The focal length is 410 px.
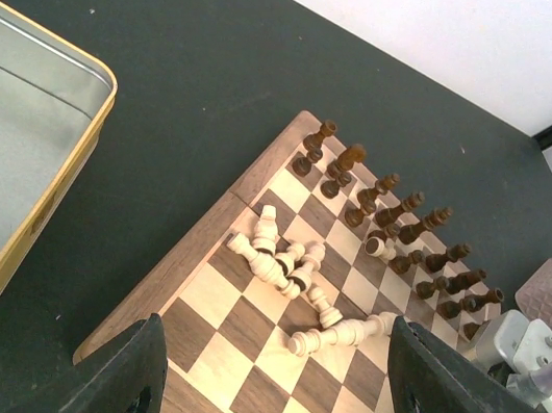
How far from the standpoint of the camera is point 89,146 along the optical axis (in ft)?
0.80

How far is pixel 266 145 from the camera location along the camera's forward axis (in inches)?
14.80

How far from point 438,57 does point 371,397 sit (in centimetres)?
58.7

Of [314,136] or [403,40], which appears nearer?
[314,136]

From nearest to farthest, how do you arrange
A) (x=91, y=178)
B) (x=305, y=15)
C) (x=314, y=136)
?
(x=91, y=178) → (x=314, y=136) → (x=305, y=15)

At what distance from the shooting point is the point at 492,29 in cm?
63.2

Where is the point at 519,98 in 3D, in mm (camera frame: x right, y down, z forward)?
(462, -206, 767)

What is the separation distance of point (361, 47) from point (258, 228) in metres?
0.41

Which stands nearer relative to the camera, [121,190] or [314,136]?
[121,190]

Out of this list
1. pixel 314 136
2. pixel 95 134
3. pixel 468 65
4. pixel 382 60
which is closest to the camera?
pixel 95 134

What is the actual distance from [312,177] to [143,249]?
156mm

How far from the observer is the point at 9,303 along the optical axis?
213mm

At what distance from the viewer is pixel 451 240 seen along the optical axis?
473 millimetres

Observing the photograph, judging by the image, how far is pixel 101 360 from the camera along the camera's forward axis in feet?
0.23

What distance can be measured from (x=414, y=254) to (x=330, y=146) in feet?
0.41

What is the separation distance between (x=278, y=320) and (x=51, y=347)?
131 millimetres

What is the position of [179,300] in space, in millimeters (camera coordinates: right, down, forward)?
(-56, 54, 238)

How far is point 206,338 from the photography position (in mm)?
237

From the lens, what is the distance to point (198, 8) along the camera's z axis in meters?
0.42

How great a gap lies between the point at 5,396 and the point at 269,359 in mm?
138

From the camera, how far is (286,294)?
10.75 inches

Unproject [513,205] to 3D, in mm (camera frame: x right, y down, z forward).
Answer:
(362, -2, 617)
